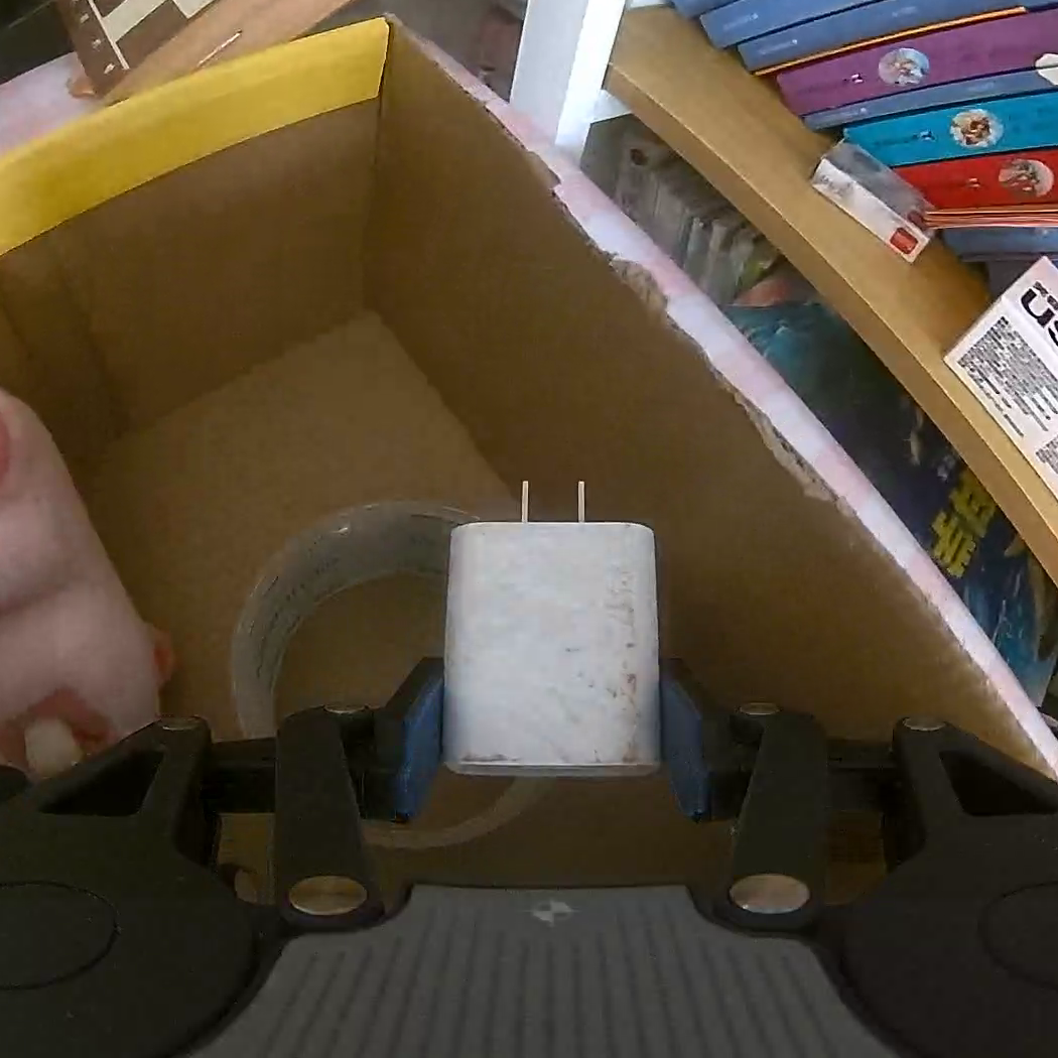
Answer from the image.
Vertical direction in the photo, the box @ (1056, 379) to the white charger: down.
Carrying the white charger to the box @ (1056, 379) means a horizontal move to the right in the frame.
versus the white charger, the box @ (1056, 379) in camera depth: farther
